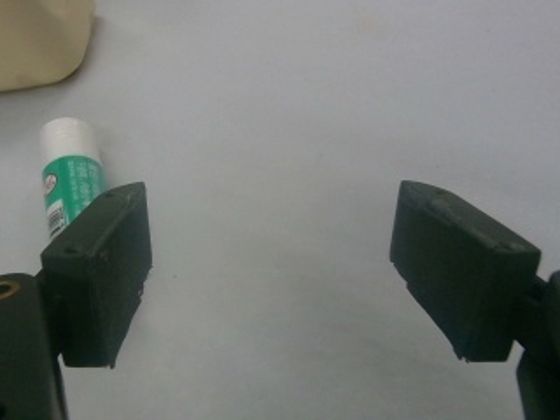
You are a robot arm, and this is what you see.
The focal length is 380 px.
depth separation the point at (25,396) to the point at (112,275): 29 mm
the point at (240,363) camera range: 132 mm
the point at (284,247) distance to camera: 153 mm
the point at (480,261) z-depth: 76 mm
